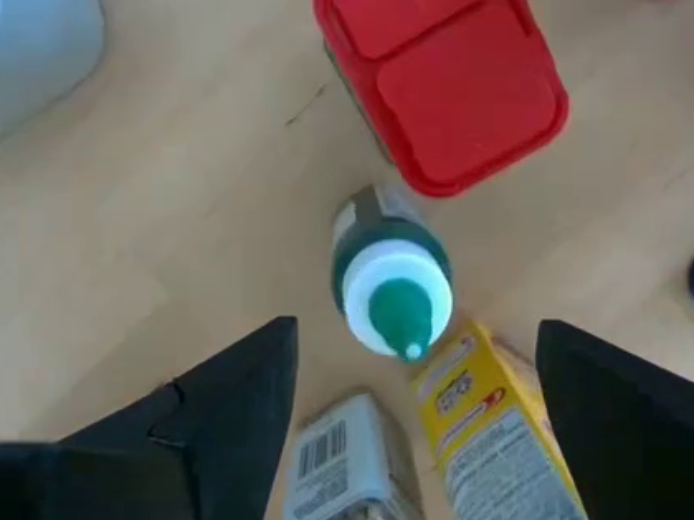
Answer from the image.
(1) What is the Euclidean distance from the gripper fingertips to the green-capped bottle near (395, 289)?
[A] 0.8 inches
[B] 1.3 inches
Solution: [A]
